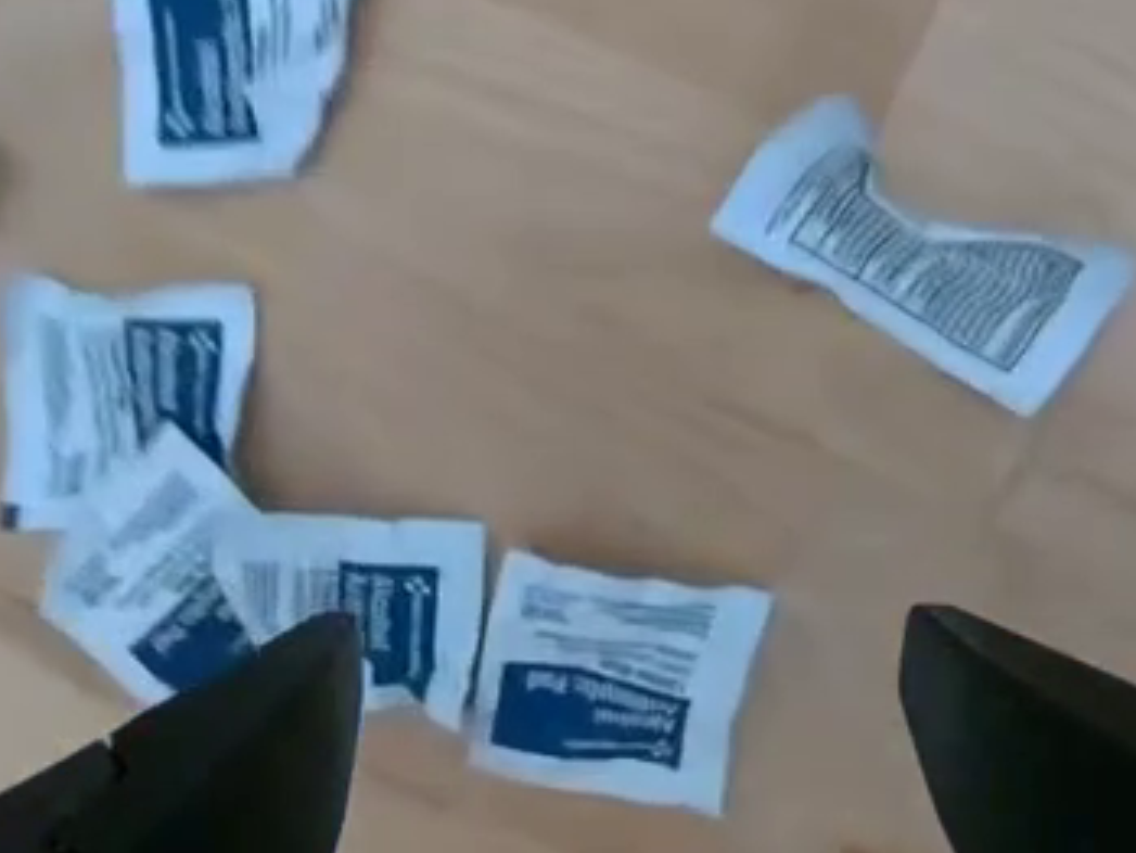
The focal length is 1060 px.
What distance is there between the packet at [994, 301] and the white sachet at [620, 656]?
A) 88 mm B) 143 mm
A

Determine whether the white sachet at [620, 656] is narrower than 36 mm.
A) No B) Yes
A

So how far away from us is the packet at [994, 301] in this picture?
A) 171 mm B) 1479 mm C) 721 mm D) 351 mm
A

